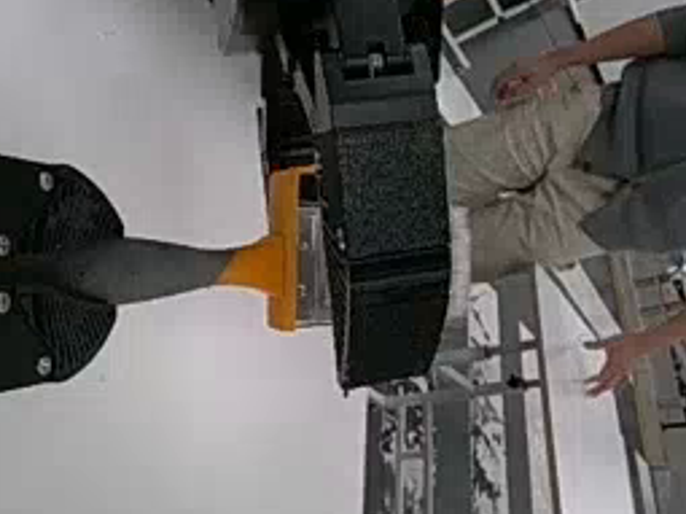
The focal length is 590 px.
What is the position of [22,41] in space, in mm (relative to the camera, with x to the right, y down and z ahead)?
(-218, -147, 383)

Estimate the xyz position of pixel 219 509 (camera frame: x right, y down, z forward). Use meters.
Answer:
(-0.092, 0.188, 0.422)

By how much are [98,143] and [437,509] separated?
215.3cm

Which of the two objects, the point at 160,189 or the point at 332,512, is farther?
the point at 332,512

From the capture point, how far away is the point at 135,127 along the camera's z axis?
45.0cm

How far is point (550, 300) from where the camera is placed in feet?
4.512

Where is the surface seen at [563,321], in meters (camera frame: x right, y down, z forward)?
(0.516, 0.153, 1.411)

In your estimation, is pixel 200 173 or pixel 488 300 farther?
pixel 488 300

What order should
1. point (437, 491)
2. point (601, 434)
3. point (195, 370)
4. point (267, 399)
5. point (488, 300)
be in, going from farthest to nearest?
point (488, 300) → point (437, 491) → point (601, 434) → point (267, 399) → point (195, 370)

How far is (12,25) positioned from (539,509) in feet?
10.990

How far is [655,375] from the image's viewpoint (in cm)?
699.9

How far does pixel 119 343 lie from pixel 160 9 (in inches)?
12.02

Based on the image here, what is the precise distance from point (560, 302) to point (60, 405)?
4.284 feet

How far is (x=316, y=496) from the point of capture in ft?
1.683

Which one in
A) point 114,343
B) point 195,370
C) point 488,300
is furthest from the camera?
point 488,300

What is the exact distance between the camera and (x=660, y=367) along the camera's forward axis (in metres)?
7.151

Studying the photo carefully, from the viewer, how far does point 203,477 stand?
0.417 m

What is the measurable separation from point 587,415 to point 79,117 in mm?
1289

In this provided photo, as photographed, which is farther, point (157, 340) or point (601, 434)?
point (601, 434)

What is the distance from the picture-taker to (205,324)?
458mm

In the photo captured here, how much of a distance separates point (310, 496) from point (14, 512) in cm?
26.5

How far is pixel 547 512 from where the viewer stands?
10.456 ft

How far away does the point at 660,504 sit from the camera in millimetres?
5734
